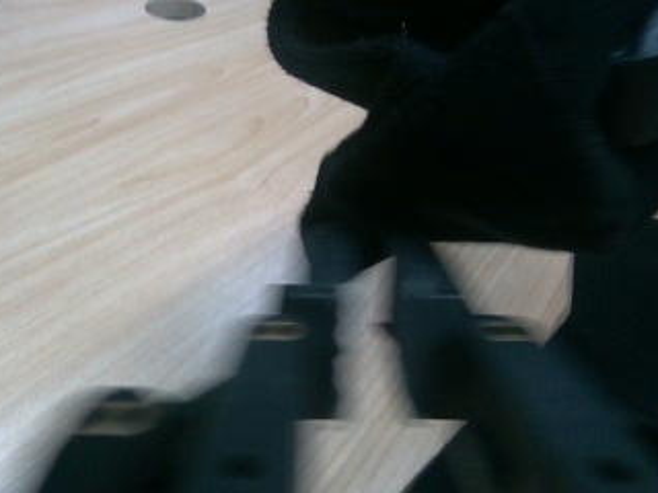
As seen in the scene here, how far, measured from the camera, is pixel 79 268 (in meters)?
0.19

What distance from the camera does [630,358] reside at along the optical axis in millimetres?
195

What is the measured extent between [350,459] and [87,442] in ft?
0.39

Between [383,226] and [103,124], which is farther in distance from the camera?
[103,124]

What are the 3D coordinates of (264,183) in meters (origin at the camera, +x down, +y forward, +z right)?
(-0.034, 0.244, -0.035)

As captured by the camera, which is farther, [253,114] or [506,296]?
[253,114]

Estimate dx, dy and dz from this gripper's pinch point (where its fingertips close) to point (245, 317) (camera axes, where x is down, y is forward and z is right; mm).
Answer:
(22, 72, -43)

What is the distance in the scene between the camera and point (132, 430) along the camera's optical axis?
5.6 centimetres

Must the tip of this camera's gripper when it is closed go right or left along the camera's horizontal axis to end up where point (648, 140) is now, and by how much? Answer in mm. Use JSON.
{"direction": "right", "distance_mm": 54}

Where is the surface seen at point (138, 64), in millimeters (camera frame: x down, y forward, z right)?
(-128, 311, -134)

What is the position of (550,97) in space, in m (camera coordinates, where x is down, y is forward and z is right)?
(-0.022, 0.065, 0.032)

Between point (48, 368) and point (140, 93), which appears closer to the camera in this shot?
point (48, 368)

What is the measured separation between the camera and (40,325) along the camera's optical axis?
17.0 centimetres

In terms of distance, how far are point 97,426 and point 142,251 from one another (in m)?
0.16

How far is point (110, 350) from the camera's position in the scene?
16.7 centimetres

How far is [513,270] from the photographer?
8.96 inches

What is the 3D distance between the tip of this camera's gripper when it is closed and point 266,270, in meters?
0.10

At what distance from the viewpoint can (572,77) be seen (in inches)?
2.50

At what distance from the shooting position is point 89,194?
22.0 cm

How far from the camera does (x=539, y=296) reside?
0.715ft

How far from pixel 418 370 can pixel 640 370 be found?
170 millimetres

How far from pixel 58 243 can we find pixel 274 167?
0.12m

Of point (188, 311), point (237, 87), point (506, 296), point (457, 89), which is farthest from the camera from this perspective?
point (237, 87)

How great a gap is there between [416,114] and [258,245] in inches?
5.82

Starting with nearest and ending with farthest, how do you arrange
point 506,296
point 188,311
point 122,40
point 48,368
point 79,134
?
point 48,368, point 188,311, point 506,296, point 79,134, point 122,40

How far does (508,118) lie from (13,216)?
220 millimetres

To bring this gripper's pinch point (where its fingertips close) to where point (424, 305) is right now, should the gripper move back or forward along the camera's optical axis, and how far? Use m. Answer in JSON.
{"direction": "back", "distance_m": 0.039}
